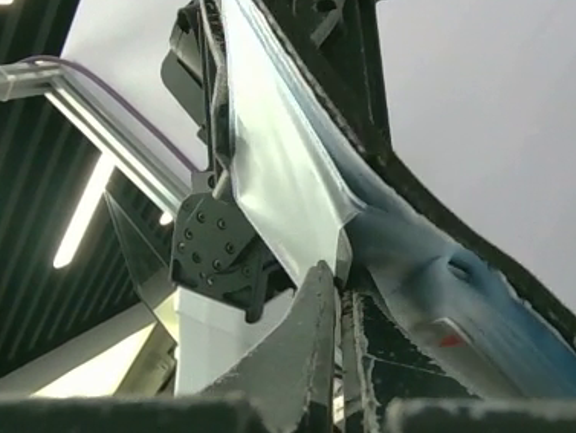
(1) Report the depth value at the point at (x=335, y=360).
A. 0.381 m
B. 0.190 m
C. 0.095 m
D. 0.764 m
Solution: C
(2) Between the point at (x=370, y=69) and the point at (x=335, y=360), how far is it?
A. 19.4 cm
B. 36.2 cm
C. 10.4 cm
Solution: A
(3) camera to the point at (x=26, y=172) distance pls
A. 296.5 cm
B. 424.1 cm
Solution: A
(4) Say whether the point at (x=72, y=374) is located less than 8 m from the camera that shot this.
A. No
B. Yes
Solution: B
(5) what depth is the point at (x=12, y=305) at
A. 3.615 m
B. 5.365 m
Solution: A
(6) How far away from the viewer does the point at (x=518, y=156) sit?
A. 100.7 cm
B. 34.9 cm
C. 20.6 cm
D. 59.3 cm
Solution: D
